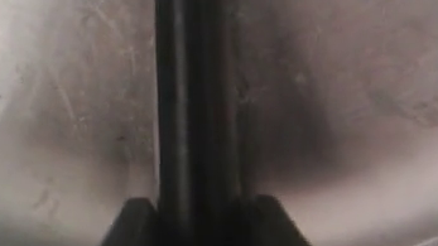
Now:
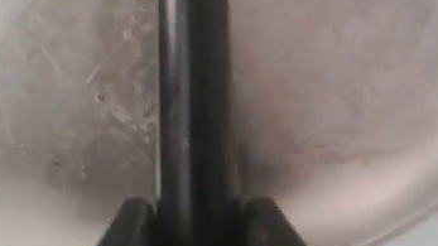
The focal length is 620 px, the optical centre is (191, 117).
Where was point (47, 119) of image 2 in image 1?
[107, 89]
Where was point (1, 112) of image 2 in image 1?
[57, 84]
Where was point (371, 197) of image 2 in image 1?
out of view
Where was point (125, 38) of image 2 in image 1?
out of view
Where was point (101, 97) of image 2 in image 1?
hidden
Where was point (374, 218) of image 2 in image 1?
out of view
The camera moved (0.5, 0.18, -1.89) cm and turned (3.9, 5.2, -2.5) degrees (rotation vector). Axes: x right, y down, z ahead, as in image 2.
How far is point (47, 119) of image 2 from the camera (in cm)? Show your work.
Match in image 1: (107, 89)
Lens distortion: small
Corrected for the turn = (107, 89) rotated by (-3.9, -5.2, 2.5) degrees = (49, 126)
Parallax in y = 126 - 119 = 7 px, too small to triangulate
Estimated depth ≈ 16.0 cm
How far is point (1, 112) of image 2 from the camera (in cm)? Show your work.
Match in image 1: (57, 84)
Lens distortion: small
Corrected for the turn = (57, 84) rotated by (-3.9, -5.2, 2.5) degrees = (-2, 119)
Parallax in y = 119 - 112 = 7 px, too small to triangulate
Estimated depth ≈ 15.9 cm
